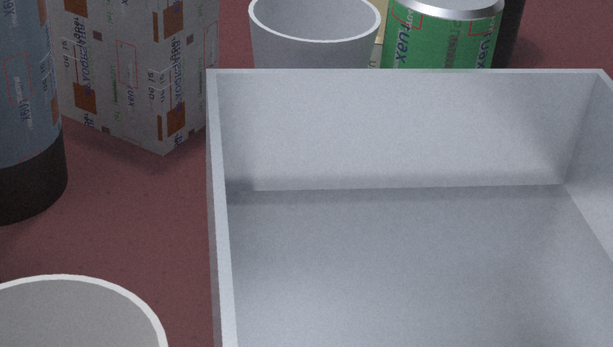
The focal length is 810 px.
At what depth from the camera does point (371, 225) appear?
49.3 cm

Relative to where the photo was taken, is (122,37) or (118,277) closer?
(118,277)

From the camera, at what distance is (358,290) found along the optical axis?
1.464 ft

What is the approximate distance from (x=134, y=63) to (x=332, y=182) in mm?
146

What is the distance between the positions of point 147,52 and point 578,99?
26.8cm

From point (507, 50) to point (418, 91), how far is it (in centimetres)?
21.4

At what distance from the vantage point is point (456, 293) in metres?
0.450

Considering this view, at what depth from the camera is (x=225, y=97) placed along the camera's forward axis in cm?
47.1

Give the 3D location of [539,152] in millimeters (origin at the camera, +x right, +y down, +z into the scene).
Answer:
(150, -14, 525)

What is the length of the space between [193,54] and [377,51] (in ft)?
0.551

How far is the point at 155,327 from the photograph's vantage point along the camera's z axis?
300mm

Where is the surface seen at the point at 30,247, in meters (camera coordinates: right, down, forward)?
(-0.156, 0.042, 0.461)

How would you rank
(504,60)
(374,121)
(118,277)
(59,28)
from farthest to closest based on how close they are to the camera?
(504,60) → (59,28) → (374,121) → (118,277)

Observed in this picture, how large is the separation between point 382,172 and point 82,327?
24.4 centimetres

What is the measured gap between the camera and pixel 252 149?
19.48 inches

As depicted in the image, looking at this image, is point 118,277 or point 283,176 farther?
point 283,176

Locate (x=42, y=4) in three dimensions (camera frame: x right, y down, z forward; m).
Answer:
(-0.141, -0.090, 0.436)

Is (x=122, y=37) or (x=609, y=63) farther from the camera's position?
(x=609, y=63)

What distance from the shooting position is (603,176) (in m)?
0.489

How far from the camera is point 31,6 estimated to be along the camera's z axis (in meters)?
0.424

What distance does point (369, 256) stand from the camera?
1.540 ft

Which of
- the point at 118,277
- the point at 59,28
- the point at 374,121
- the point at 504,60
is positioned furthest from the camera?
the point at 504,60

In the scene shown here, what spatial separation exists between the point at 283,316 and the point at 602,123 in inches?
8.92
